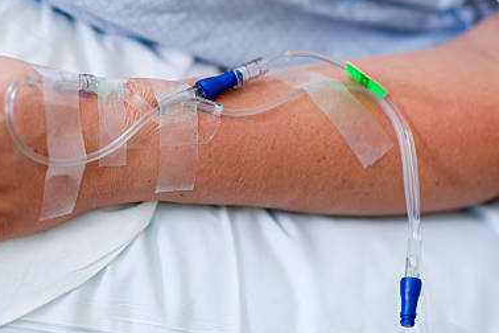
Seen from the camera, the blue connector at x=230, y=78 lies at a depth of 520 millimetres.
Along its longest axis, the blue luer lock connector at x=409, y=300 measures 26 millimetres.
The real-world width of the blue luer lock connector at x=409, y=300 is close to 9 millimetres.
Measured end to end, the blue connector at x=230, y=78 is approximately 43 millimetres.
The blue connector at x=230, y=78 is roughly 9 millimetres across.
